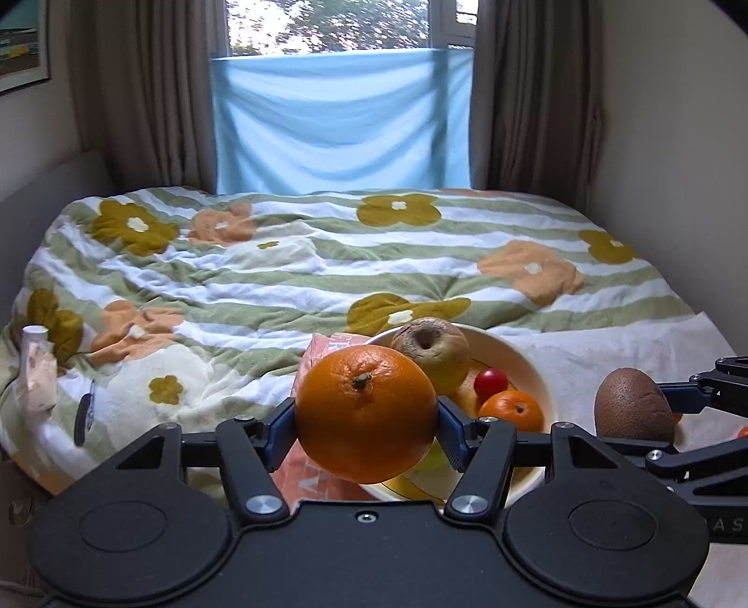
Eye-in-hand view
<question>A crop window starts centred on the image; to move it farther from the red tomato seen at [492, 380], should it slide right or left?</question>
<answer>Left</answer>
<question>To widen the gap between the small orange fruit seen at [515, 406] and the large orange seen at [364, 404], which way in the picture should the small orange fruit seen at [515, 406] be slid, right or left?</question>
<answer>Right</answer>
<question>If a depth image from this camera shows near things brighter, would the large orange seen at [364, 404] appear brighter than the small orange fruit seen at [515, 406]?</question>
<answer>Yes</answer>
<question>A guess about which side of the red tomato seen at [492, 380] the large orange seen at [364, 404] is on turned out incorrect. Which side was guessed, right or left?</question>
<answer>Right</answer>
